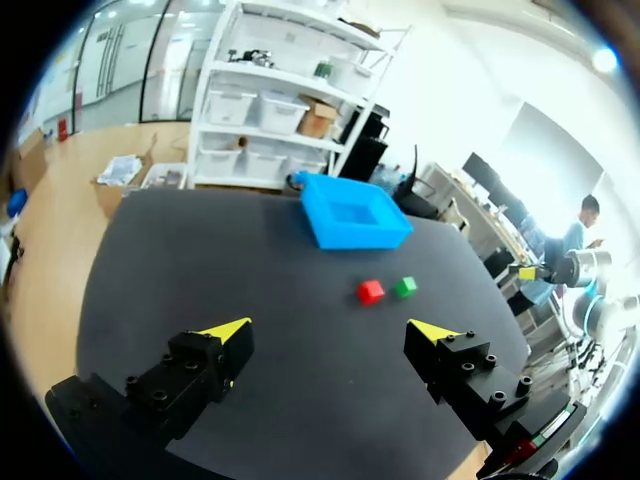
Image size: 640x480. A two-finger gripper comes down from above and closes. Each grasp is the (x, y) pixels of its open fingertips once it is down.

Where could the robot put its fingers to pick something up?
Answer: [[397, 279], [408, 300]]

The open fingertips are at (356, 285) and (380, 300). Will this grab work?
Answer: Yes

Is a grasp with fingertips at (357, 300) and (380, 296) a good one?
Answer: Yes

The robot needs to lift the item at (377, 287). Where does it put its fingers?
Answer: [[349, 283], [384, 305]]

